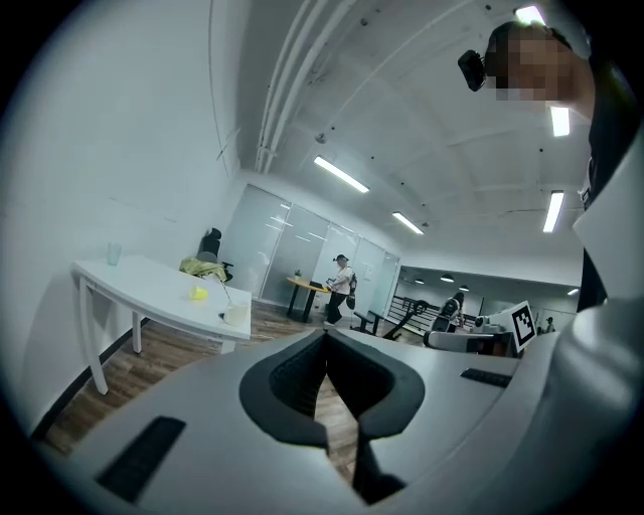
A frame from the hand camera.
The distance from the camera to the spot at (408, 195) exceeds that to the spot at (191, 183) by 2.34 metres.
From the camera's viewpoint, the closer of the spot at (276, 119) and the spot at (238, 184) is the spot at (276, 119).
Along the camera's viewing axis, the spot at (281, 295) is 3.17 metres out.
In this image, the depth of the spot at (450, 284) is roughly 4.54 metres.
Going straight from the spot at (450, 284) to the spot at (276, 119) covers 6.63 metres.
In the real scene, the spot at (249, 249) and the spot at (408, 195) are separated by 4.04 metres, point to point.
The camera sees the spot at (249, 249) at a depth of 2.88 metres.
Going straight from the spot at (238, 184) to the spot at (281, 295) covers 2.50 metres.
